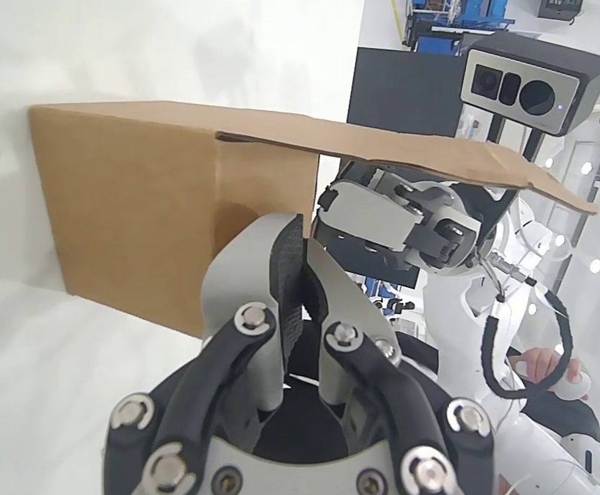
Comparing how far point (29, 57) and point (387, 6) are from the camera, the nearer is point (29, 57).
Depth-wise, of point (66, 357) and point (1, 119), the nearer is point (1, 119).
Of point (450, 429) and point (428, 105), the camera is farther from point (428, 105).
